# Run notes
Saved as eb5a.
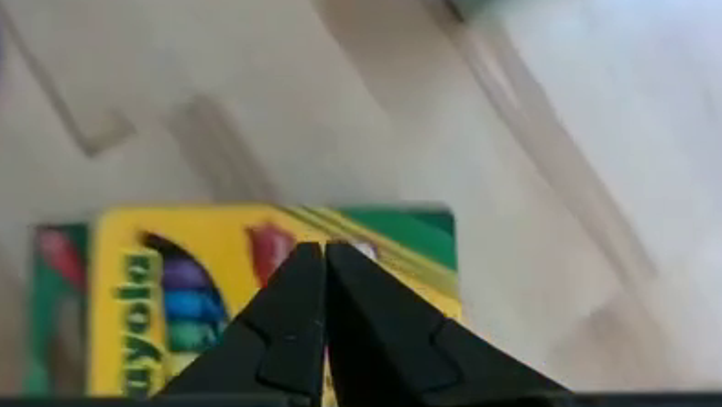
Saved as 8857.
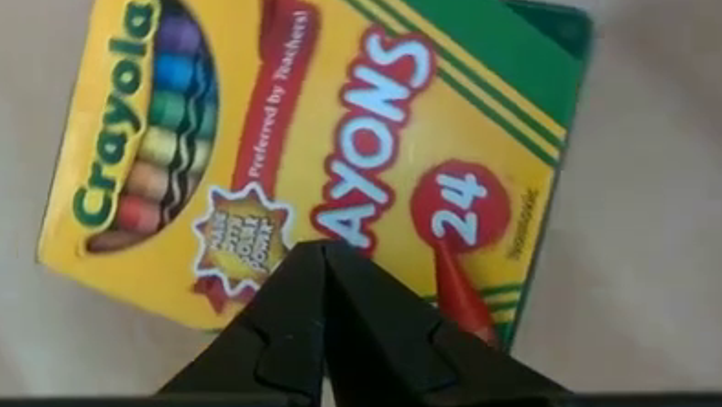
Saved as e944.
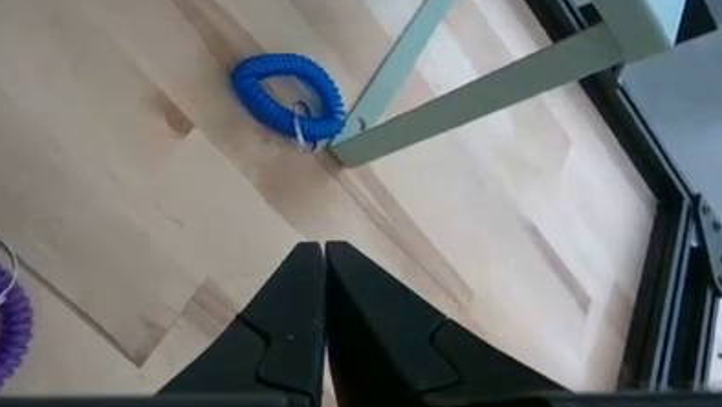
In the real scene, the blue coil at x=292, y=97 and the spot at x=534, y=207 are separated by 19.8 cm, point to point.
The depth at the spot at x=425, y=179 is 34.0 cm.
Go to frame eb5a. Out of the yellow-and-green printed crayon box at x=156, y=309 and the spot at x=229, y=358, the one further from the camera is the yellow-and-green printed crayon box at x=156, y=309.
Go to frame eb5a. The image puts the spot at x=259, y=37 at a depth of 18.9 cm.
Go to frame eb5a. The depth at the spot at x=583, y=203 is 22.1 cm.
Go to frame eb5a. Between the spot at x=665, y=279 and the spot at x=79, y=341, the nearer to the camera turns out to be the spot at x=79, y=341.
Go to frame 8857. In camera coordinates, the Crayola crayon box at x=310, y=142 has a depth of 10.3 cm.
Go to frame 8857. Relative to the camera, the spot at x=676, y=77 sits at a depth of 10.4 cm.
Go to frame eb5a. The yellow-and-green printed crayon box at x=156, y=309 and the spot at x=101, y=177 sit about 5.1 cm from each other.
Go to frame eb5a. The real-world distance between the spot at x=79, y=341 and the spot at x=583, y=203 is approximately 17.1 cm.
